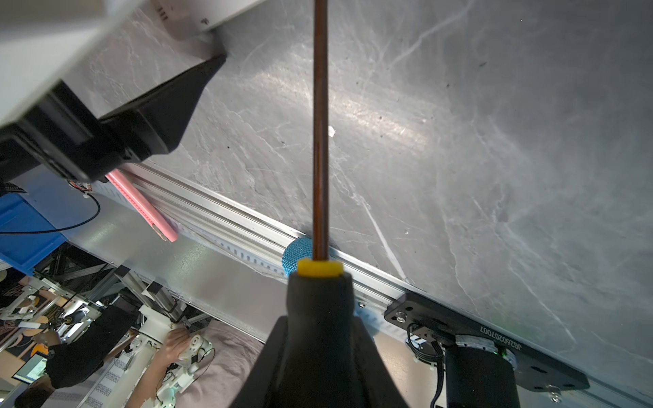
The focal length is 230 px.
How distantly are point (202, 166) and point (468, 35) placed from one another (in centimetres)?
23.1

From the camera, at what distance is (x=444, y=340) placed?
0.863 feet

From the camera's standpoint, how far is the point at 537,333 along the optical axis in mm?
219

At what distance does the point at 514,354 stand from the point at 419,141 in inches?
9.59

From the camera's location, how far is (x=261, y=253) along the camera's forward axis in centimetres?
31.2

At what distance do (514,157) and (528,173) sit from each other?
0.046ft

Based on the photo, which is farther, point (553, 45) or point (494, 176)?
point (494, 176)

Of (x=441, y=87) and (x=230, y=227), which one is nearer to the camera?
(x=441, y=87)

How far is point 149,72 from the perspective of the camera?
178mm

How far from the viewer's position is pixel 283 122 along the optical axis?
0.166m

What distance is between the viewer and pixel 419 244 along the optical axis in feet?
0.650

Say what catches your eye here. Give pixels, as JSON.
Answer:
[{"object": "screwdriver", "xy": [320, 141]}]

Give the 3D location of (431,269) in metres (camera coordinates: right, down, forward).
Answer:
(0.105, 0.062, 0.213)

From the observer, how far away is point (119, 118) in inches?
4.01

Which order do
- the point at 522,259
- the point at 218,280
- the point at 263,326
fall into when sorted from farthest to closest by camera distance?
the point at 263,326
the point at 218,280
the point at 522,259

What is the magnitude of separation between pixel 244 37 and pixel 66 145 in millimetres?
103

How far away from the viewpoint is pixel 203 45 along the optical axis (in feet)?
0.491

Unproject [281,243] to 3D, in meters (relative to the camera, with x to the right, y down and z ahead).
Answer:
(-0.046, 0.053, 0.282)
